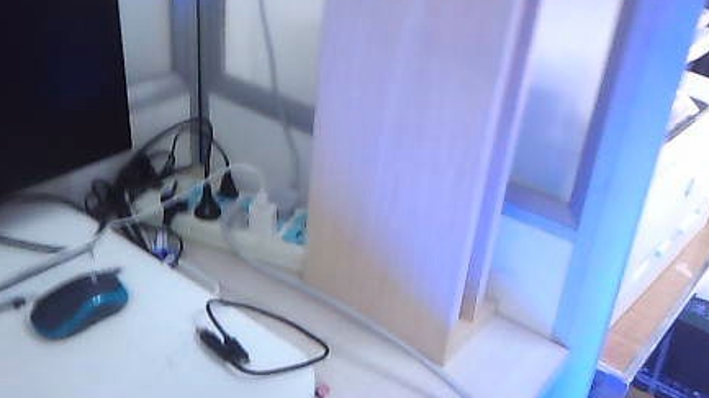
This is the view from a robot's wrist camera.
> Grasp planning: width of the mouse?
About 5.1cm across.
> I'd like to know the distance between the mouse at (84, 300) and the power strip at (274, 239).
~28.0cm
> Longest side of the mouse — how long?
Estimated 9.2cm.
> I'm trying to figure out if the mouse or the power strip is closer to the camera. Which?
The mouse, I think.
